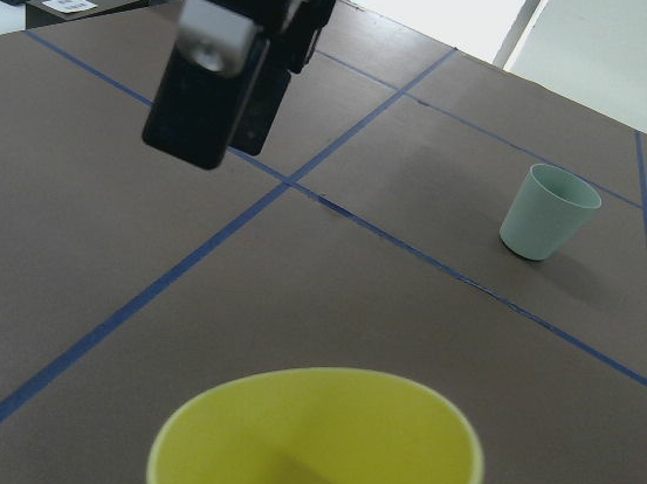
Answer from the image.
distance from the green cup at (x=555, y=202) to the yellow cup at (x=315, y=438) is roughly 471 mm
The distance between the lens and the yellow cup at (x=315, y=438) is 166 mm.
